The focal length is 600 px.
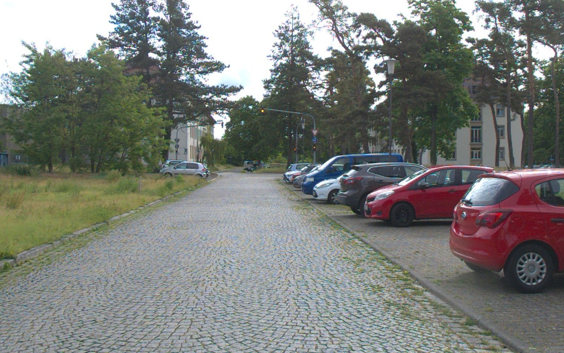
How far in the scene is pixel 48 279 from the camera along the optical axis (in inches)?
322

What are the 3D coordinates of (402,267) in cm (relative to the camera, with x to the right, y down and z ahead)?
(190, 137, 941)

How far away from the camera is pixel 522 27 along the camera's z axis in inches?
1961

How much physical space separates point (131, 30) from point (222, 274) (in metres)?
61.8

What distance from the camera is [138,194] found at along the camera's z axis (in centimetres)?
2521

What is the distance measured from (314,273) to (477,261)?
2210mm

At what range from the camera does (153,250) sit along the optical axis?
34.8 ft

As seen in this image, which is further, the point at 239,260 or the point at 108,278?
the point at 239,260

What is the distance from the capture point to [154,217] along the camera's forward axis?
17.4 m

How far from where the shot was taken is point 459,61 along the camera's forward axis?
63.7 meters

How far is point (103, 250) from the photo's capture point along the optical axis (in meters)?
10.7

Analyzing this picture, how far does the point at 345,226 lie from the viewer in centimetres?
1534

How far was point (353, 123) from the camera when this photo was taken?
5004 centimetres

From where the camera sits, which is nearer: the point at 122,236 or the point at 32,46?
the point at 122,236

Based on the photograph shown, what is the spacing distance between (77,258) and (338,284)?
472cm

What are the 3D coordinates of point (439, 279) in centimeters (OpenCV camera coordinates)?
(216, 134, 816)

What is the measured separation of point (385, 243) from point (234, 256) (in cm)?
343

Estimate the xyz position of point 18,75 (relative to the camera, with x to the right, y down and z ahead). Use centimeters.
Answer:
(-2103, -772, 4788)

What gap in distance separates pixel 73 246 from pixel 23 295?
4.61 m

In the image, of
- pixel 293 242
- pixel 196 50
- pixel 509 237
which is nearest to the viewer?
pixel 509 237

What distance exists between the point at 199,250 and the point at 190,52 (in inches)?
2310

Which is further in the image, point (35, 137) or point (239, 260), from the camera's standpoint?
point (35, 137)

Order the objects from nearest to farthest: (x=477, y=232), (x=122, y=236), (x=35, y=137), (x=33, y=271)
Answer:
1. (x=477, y=232)
2. (x=33, y=271)
3. (x=122, y=236)
4. (x=35, y=137)
